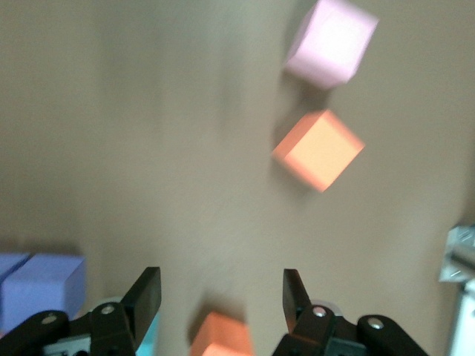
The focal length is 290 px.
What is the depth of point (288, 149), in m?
0.310
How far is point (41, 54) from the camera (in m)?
0.310
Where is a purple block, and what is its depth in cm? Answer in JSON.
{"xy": [335, 33], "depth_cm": 28.4}
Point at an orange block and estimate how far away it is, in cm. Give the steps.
Position in the image: (221, 337)
Endpoints: (197, 334), (249, 334)
Apparent size = 249 - 197 = 52 px
Physical size ~ 6.6 cm
Distance = focal length * physical size / apparent size = 290 * 6.6 / 52 = 36.8 cm
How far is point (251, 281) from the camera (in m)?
0.386
